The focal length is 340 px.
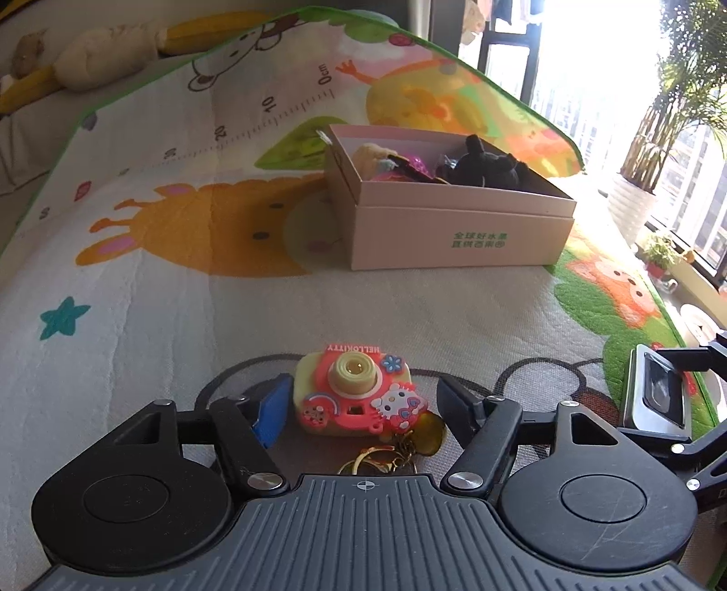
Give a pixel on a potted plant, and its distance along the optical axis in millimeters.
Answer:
(636, 200), 1289 millimeters

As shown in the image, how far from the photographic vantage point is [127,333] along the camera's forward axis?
178 millimetres

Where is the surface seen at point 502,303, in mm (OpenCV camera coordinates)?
(103, 3, 237)

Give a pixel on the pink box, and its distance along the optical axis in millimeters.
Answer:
(454, 223), 237 millimeters

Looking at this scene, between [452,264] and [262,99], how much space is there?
1.506 feet

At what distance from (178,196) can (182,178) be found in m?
0.09

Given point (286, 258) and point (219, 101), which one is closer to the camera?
point (286, 258)

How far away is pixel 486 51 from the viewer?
246.5 centimetres

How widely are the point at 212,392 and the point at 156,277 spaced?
11.9 centimetres

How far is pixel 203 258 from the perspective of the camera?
0.815 ft

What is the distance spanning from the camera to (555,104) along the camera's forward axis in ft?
6.94

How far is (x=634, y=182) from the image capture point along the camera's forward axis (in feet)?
4.25

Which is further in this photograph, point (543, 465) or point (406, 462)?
point (406, 462)

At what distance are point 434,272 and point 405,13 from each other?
794 mm

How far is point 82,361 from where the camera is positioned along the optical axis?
15.3cm

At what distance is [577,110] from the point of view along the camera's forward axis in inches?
77.12

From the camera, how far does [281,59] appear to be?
1.599 feet

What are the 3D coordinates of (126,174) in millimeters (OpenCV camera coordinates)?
(-410, -215, 458)
